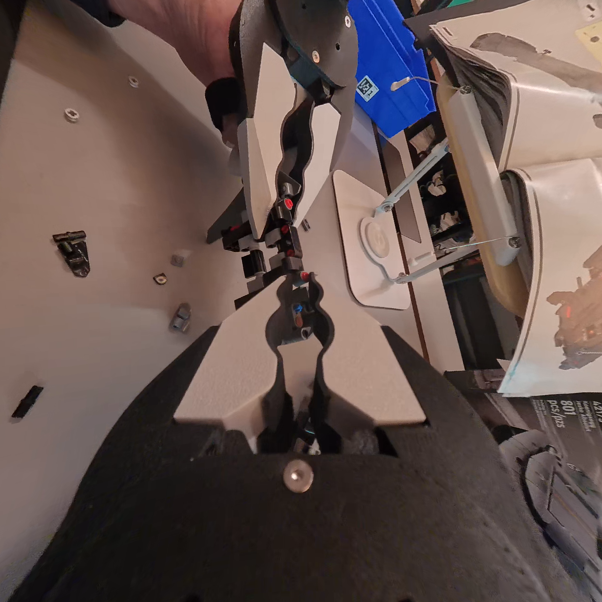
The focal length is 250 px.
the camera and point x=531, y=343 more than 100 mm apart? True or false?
True.
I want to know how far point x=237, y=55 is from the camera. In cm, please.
Estimated at 13.2 cm.
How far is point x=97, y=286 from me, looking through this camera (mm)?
170 mm.
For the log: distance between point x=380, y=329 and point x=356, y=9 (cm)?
Roughly 55.0 cm in a straight line.
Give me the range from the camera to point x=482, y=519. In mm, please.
About 44 mm from the camera.
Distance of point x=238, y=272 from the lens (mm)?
Around 243 mm.
